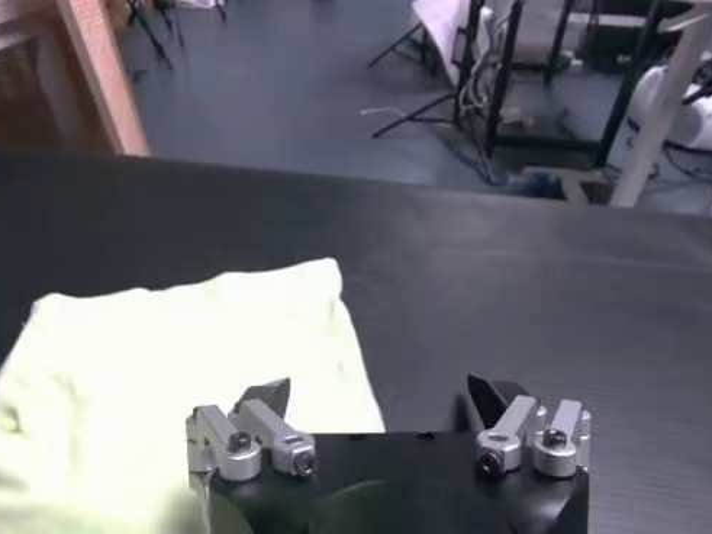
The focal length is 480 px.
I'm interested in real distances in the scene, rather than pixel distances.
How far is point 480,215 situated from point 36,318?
0.911 ft

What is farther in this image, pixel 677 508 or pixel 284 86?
pixel 284 86

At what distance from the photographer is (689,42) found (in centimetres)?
112.8

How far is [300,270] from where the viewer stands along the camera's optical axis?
0.280m

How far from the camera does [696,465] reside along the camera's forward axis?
0.202m

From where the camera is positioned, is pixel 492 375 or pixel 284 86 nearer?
pixel 492 375

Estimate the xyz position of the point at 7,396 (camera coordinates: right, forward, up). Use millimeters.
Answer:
(-157, 213, -58)

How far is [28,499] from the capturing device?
18.2 cm

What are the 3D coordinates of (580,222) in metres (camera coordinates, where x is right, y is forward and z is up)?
(0.159, 0.336, 0.031)

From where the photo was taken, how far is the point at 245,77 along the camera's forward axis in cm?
283.8

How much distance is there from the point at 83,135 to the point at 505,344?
3.486 feet

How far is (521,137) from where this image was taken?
2.123 meters

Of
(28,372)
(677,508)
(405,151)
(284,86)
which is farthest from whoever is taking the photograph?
(284,86)

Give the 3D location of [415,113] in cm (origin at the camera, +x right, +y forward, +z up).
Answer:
(27.0, 217.4, 69.2)

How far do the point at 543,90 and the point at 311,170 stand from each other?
158.4cm

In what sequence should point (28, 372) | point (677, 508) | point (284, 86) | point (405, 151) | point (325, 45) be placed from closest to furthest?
point (677, 508)
point (28, 372)
point (405, 151)
point (284, 86)
point (325, 45)

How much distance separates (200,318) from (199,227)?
3.48 inches

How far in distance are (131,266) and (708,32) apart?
4.458 feet

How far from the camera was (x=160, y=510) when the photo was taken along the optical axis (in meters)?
0.183

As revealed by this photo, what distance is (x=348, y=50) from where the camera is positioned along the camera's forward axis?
3.281 metres

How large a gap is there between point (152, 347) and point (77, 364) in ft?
0.113

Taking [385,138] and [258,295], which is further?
[385,138]

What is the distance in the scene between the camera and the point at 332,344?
0.248 meters
